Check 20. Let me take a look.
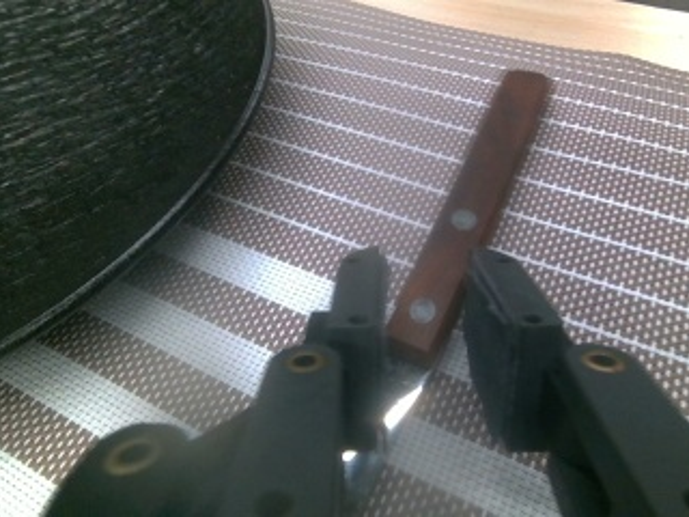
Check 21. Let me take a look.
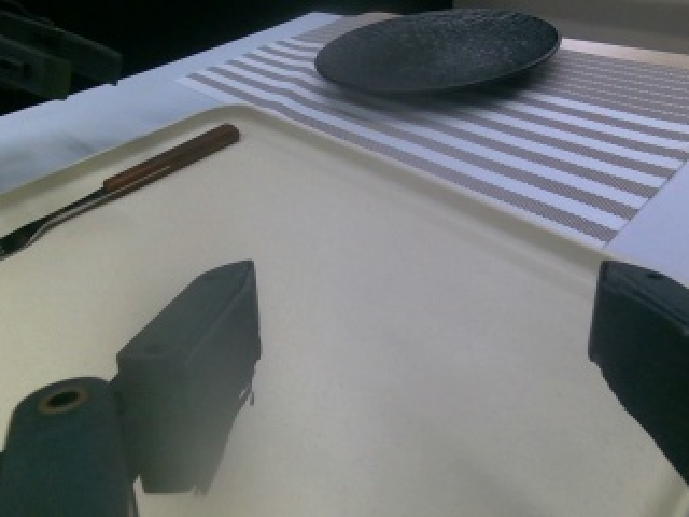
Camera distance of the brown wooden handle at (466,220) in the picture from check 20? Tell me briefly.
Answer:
It's roughly 3.9in from the lens.
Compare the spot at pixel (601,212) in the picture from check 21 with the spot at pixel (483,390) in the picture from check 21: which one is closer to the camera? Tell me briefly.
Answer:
The nearer one is the spot at pixel (483,390) in the picture from check 21.
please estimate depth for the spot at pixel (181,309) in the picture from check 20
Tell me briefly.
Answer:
Around 4.8in.
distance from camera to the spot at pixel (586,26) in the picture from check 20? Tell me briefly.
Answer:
7.3in from the camera.
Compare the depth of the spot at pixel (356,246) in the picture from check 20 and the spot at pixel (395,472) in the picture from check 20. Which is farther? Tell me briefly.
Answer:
The spot at pixel (356,246) in the picture from check 20, by depth.
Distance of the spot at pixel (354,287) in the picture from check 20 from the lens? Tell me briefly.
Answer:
The depth is 3.2in.
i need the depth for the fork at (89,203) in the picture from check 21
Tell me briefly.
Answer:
12.1in.
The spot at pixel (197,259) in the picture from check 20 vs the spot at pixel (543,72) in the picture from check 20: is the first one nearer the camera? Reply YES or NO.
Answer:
YES
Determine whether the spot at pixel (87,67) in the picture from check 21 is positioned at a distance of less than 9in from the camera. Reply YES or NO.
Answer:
NO
